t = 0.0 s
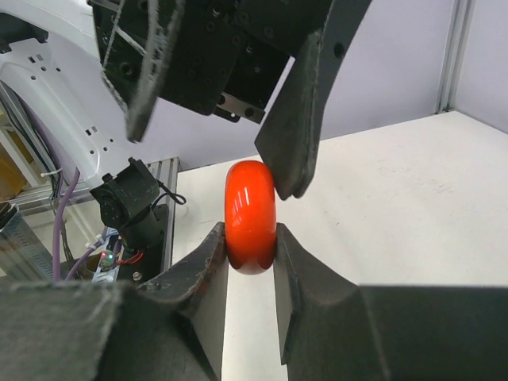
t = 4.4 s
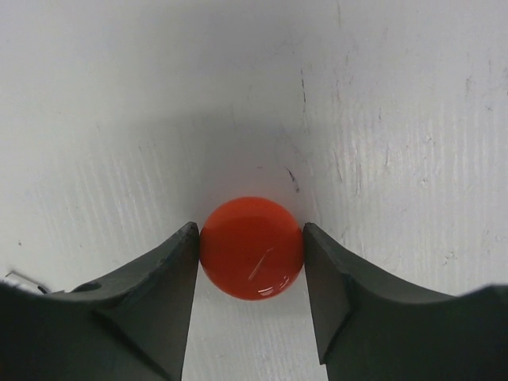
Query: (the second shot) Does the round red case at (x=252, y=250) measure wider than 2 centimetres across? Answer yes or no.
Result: yes
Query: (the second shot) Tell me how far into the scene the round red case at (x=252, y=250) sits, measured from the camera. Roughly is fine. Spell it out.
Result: thirteen centimetres
